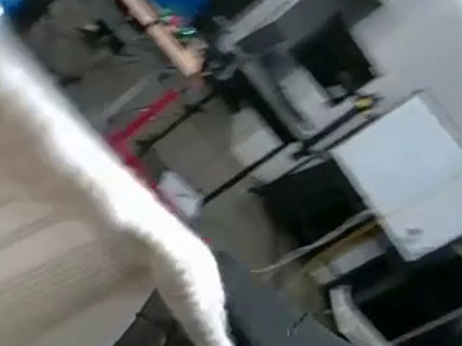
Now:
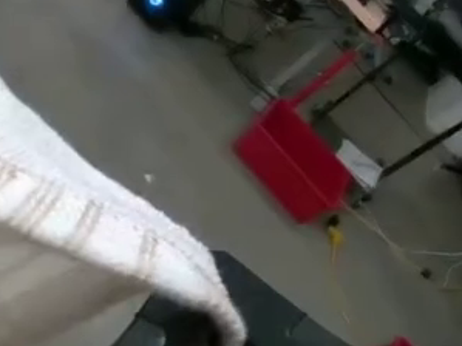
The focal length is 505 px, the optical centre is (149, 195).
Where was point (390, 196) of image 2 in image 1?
[209, 221]
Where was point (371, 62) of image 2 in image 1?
[186, 97]
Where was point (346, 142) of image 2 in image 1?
[169, 175]
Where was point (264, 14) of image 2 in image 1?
[89, 47]
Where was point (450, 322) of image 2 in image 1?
hidden
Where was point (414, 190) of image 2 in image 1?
[226, 213]
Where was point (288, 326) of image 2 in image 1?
on the gripper
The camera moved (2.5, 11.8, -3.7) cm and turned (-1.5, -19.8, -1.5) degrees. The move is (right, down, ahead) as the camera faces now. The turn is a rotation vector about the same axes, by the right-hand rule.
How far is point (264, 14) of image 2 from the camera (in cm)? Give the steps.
In image 1: (89, 47)
Lens distortion: small
With the camera's turn undone = (89, 47) rotated by (1.5, 19.8, 1.5) degrees = (270, 30)
Disparity in y = 30 − 14 = 16 px
Pixels from centre = 30 − 195 = -165 px
Depth = (focal length × move down − pixels from centre × move ahead) / disparity = (505 × 11.8 − (-165) × (-3.7)) / 16 = (5959 − 610.5) / 16 = 5348.5 / 16 = 334.3 cm
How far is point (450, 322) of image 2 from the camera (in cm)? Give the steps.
In image 1: hidden, so can't triangulate
Depth by eye ≈ 311.1 cm
